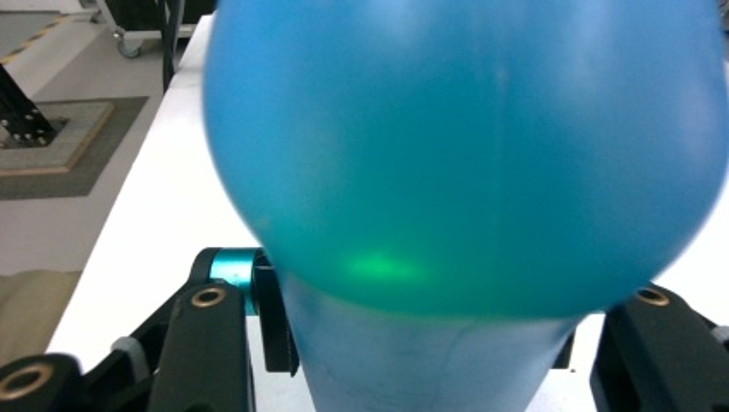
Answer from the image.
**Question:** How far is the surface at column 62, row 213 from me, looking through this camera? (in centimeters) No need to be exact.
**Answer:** It's about 123 centimeters away.

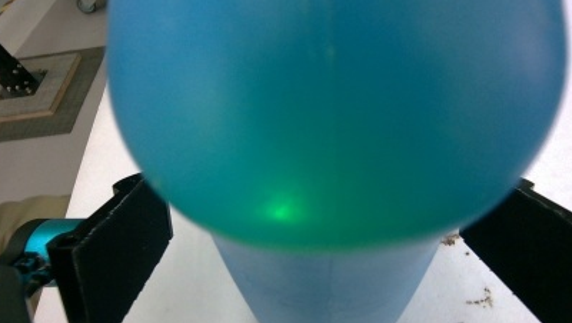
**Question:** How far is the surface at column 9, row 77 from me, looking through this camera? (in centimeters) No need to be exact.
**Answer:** It's about 139 centimeters away.

